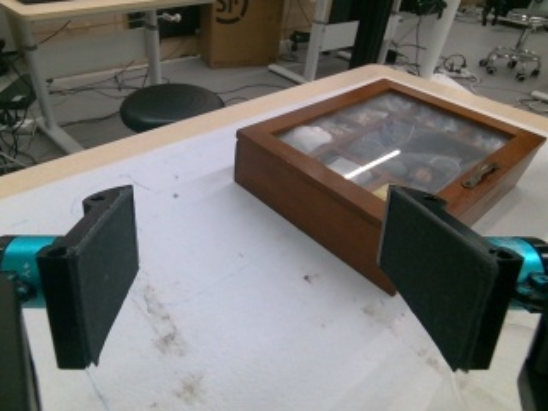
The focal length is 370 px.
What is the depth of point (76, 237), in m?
0.076
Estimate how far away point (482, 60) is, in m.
2.916
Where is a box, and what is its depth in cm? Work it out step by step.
Pixel: (240, 23)
Edges: (201, 34), (279, 34)
Size in the image = 279 - 201 = 78 px
Real size ~ 55.7 cm
Depth = focal length * real size / size in the image = 370 * 55.7 / 78 = 264.2 cm
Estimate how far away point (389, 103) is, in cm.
45.4
